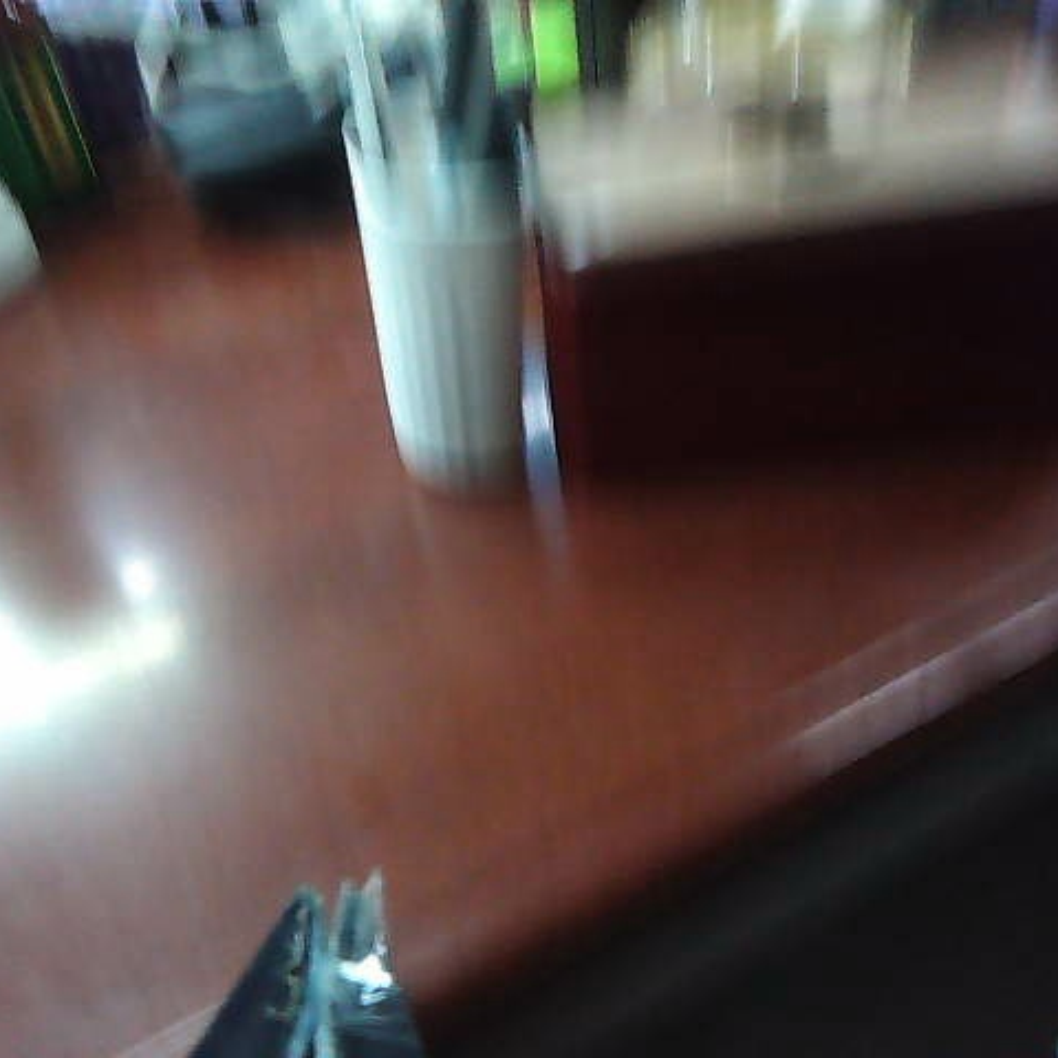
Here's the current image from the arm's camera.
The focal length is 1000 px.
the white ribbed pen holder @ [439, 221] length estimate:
11 cm.
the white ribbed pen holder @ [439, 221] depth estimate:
28 cm.
